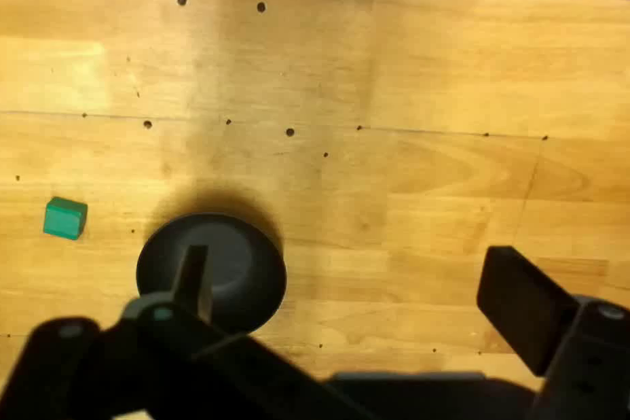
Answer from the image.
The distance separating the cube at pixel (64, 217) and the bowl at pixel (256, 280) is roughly 196 millimeters.
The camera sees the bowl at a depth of 509 millimeters.
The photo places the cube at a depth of 474 millimeters.
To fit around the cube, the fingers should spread 38 millimeters.
